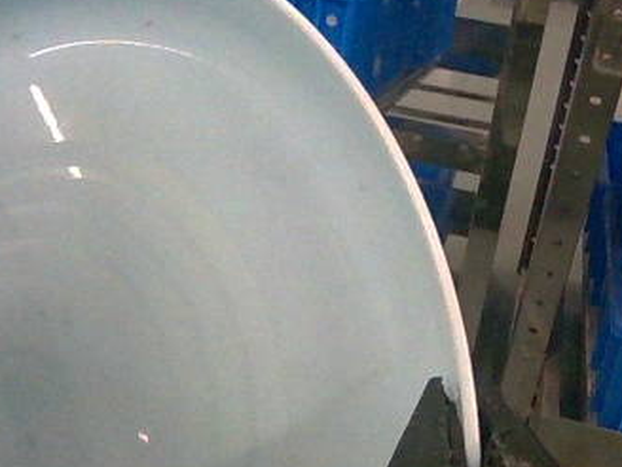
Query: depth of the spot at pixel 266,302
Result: ~12.3cm
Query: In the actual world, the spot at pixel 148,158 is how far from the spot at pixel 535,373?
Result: ~105.1cm
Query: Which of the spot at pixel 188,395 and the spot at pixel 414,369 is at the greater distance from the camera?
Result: the spot at pixel 188,395
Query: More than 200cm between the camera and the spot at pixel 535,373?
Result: no
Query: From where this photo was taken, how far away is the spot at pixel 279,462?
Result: ~11.8cm
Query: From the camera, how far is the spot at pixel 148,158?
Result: ~13.6cm
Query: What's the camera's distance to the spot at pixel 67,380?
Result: ~14.0cm
